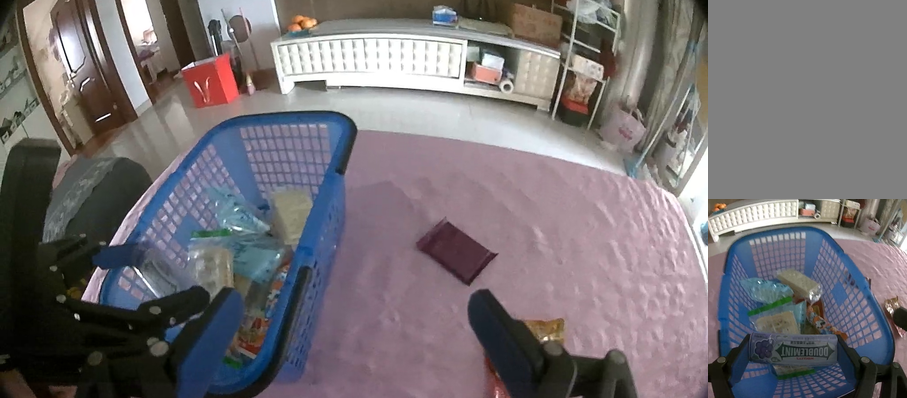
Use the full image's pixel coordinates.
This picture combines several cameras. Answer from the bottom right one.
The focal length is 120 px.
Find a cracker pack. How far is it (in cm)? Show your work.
Pixel: (798, 281)
Edges: (777, 271), (820, 298)
Size in the image = √((820 - 777)² + (298 - 271)²) = 51 px
Physical size ≈ 10.5 cm
Distance from the camera = focal length · physical size / size in the image = 120 · 10.5 / 51 = 24.7 cm
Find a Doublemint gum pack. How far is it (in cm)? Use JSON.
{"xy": [804, 351], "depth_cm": 9.6}
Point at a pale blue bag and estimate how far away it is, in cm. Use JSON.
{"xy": [765, 291], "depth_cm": 18.2}
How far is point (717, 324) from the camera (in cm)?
22.9
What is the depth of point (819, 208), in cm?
117.4
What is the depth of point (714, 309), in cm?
24.8
